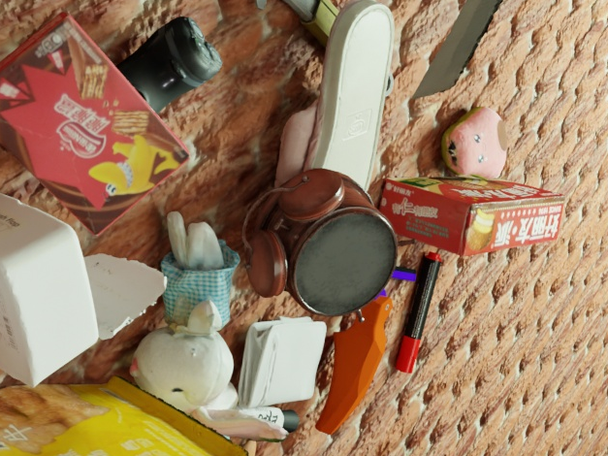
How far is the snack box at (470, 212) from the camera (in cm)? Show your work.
Opposite edges: (377, 206), (565, 206)
Physical size across the line of sight ≈ 21.6 cm
Apparent size = 565 − 377 = 188 px
Focal length ≈ 890 px
Distance from the camera = focal length × physical size ÷ apparent size = 890 × 21.6 ÷ 188 = 102.3 cm
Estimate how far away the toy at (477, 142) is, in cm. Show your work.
Opposite edges: (476, 107), (476, 176)
Physical size across the line of sight ≈ 8.2 cm
Apparent size = 176 − 107 = 69 px
Distance from the camera = focal length × physical size ÷ apparent size = 890 × 8.2 ÷ 69 = 105.8 cm
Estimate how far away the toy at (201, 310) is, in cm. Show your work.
Opposite edges: (169, 211), (238, 439)
Physical size across the line of sight ≈ 19.3 cm
Apparent size = √((238 − 169)² + (439 − 211)²) = 238 px
Distance from the camera = focal length × physical size ÷ apparent size = 890 × 19.3 ÷ 238 = 72.2 cm
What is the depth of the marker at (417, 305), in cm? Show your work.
Opposite edges: (433, 251), (403, 372)
Physical size across the line of sight ≈ 14.9 cm
Apparent size = √((433 − 403)² + (372 − 251)²) = 125 px
Distance from the camera = focal length × physical size ÷ apparent size = 890 × 14.9 ÷ 125 = 106.1 cm
